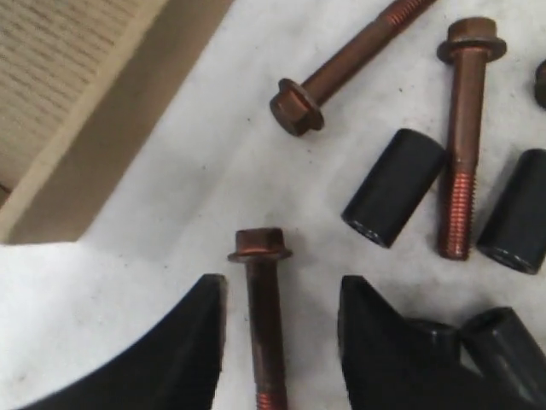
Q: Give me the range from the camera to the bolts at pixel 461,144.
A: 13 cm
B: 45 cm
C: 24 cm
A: A
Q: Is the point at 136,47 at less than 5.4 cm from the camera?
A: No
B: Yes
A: A
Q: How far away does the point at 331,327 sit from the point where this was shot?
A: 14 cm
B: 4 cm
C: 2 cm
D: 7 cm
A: A
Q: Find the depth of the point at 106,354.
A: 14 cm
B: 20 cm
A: A
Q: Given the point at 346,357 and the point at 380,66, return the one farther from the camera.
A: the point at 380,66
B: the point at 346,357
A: A
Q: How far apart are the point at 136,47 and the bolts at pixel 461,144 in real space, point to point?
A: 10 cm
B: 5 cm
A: A
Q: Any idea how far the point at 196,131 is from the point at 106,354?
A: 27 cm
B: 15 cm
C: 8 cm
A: C
